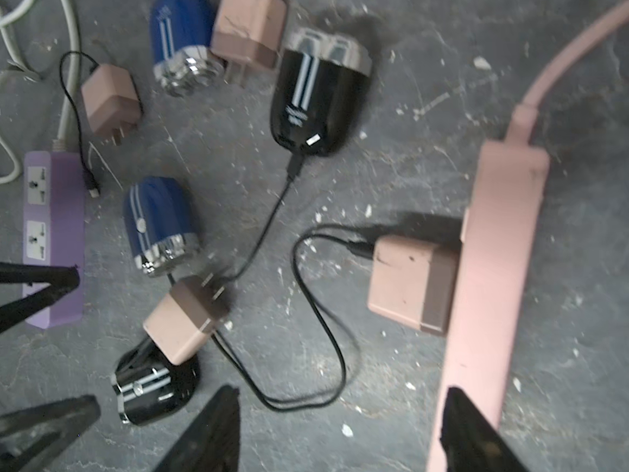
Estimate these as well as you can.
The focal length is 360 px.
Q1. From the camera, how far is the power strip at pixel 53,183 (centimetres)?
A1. 34.2 centimetres

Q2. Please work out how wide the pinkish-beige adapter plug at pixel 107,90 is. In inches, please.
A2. 1.8 inches

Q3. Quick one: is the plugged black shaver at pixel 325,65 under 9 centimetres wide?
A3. yes

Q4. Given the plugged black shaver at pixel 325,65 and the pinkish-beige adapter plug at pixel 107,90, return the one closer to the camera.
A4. the plugged black shaver

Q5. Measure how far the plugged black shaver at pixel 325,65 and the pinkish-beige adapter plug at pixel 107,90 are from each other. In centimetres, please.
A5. 21.3 centimetres

